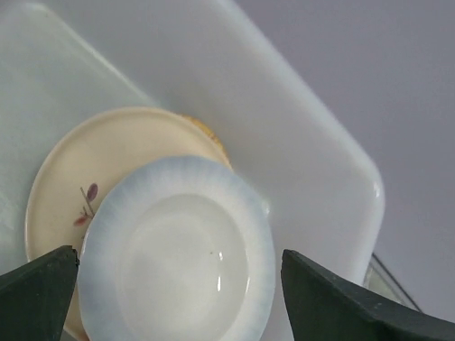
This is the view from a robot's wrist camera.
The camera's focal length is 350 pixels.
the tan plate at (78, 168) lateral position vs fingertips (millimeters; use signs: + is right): -84
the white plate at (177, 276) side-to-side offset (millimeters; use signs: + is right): -8
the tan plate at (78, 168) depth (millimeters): 270
